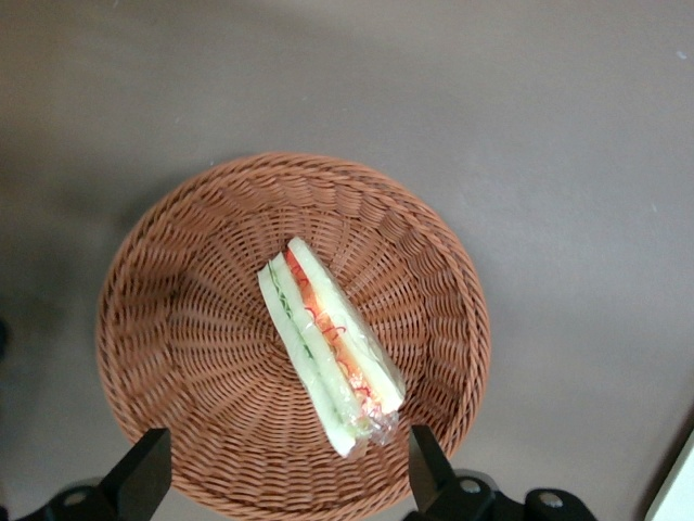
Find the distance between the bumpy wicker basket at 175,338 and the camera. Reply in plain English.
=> Close to 34.9 centimetres.
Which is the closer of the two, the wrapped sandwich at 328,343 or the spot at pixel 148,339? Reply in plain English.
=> The wrapped sandwich at 328,343 is closest.
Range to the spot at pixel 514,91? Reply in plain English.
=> Its depth is about 33.3 centimetres.
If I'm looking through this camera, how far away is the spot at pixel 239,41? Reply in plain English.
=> Looks like 32.5 centimetres.
